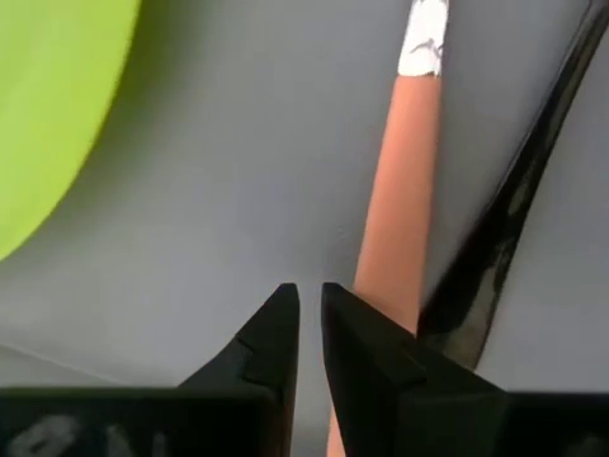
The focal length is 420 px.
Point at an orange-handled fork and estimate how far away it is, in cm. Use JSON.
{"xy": [402, 191], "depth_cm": 9.0}
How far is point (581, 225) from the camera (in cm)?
9.2
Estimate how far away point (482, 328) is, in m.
0.102
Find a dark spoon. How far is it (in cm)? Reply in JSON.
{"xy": [527, 165], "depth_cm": 9.2}
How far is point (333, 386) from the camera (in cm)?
9.6
